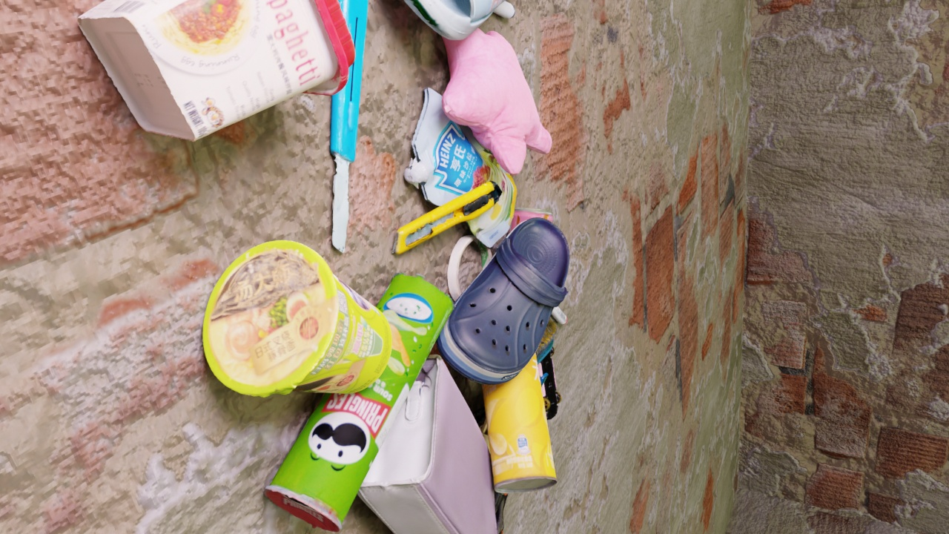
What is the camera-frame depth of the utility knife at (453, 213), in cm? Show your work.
Edge pixels: (394, 245), (501, 189)
Physical span parallel to the image plane ~ 12.7 cm
Span in pixels = sqrt((501 - 394)**2 + (245 - 189)**2) = 121 px
Focal length ~ 680 px
Distance from the camera = focal length * physical span / span in pixels = 680 * 12.7 / 121 = 71.4 cm
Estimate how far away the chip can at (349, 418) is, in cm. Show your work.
Edge pixels: (437, 287), (298, 518)
Physical span parallel to the image plane ~ 24.4 cm
Span in pixels = sqrt((437 - 298)**2 + (518 - 287)**2) = 270 px
Distance from the camera = focal length * physical span / span in pixels = 680 * 24.4 / 270 = 61.5 cm
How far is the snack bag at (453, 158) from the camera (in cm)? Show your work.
Edge pixels: (425, 88), (493, 247)
Physical span parallel to the image plane ~ 19.2 cm
Span in pixels = sqrt((493 - 425)**2 + (247 - 88)**2) = 173 px
Distance from the camera = focal length * physical span / span in pixels = 680 * 19.2 / 173 = 75.5 cm
